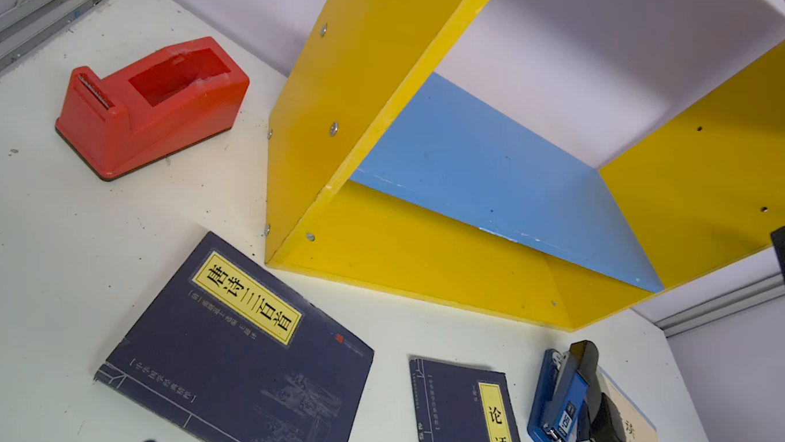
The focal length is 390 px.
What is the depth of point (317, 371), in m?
0.346
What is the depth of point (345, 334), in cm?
37.7
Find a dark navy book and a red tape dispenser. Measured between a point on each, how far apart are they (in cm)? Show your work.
Dark navy book: pixel (234, 358), depth ≈ 31.3 cm
Red tape dispenser: pixel (137, 115), depth ≈ 31.6 cm
Gap in the image plane ≈ 20.1 cm
Depth gap = 31.6 - 31.3 = 0.3 cm
Total distance = √(gap in the image plane² + depth gap²) = √(20.1² + 0.3²) = 20.1 cm
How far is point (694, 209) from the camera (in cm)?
51.6
